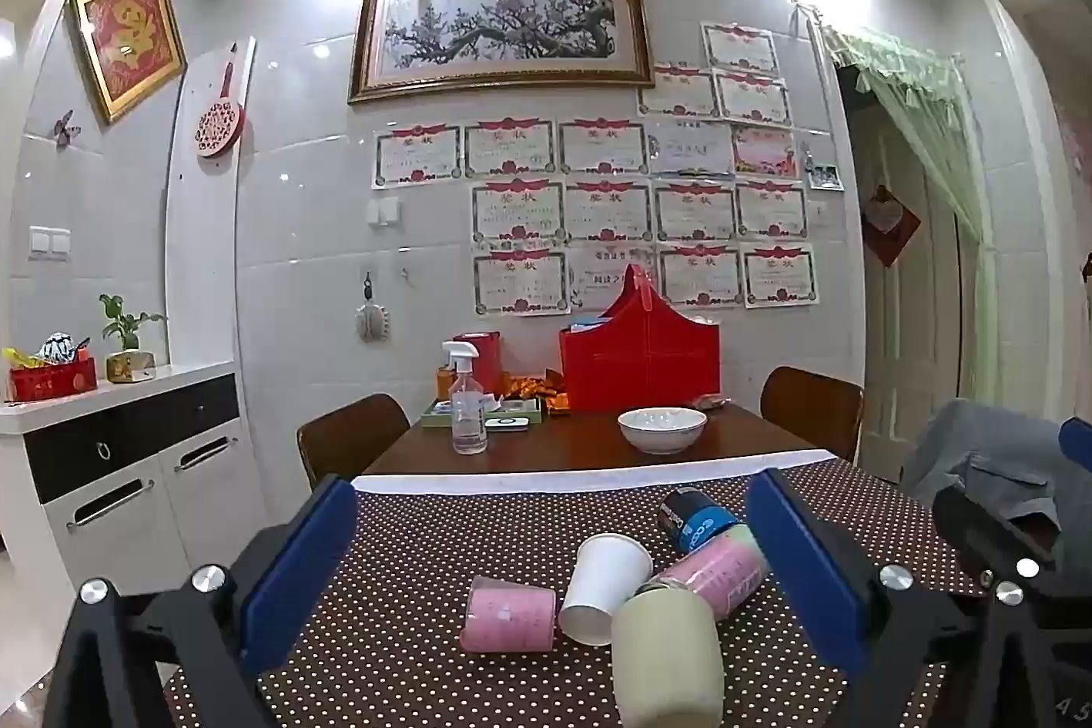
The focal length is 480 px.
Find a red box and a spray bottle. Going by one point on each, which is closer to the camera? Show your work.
Red box: at (639, 360), depth ~ 119.8 cm
Spray bottle: at (467, 402), depth ~ 91.0 cm
Depths: 91.0 < 119.8
Closer: spray bottle
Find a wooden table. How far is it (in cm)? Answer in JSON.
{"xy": [593, 452], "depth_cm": 87.7}
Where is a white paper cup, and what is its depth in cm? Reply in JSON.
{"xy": [604, 587], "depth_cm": 35.4}
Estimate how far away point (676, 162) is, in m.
1.359
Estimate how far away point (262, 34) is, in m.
1.265
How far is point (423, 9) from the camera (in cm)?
127.4
